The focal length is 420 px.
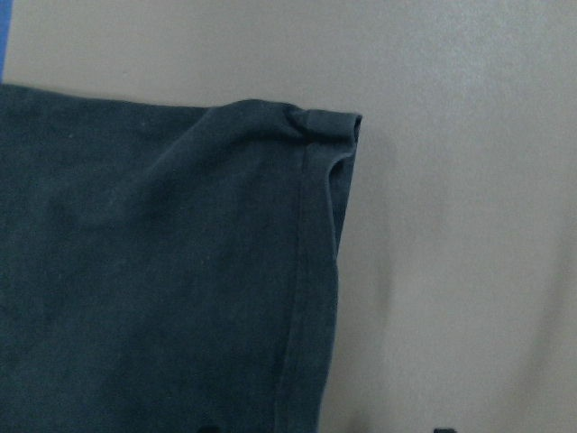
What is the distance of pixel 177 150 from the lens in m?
0.207

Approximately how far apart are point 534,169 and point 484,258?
0.049 meters

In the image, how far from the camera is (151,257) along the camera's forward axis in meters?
0.207

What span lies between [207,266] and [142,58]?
0.370ft

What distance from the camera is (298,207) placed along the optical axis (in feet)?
0.650

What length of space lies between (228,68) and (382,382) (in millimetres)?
176

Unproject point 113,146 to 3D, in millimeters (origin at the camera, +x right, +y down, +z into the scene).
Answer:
(-91, -35, 215)

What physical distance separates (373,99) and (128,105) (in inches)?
4.89

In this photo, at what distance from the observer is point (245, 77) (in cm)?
21.1

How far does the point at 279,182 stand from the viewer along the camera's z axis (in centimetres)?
20.2

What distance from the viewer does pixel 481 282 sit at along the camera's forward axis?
0.202m

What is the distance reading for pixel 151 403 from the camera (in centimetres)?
20.7

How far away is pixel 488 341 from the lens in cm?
20.3

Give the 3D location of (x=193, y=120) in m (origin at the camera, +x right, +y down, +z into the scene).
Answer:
(-0.049, -0.048, 0.210)

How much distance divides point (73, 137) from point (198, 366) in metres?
0.134

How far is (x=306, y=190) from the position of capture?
0.648 feet

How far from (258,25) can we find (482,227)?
14.9 cm

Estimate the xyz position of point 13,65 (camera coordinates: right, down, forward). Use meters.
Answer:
(-0.148, -0.080, 0.222)
